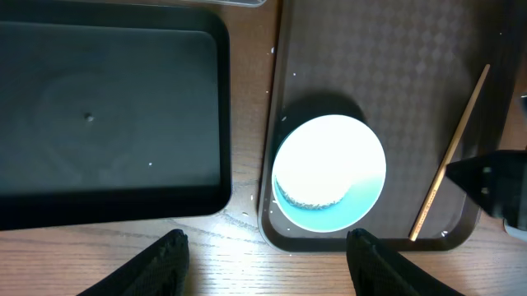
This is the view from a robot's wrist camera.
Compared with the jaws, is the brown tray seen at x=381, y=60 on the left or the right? right
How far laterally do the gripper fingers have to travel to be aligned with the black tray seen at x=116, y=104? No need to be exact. left by 14 cm
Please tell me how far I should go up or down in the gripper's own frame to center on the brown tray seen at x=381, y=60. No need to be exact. up by 3 cm
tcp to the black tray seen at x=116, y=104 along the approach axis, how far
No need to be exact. 18 cm
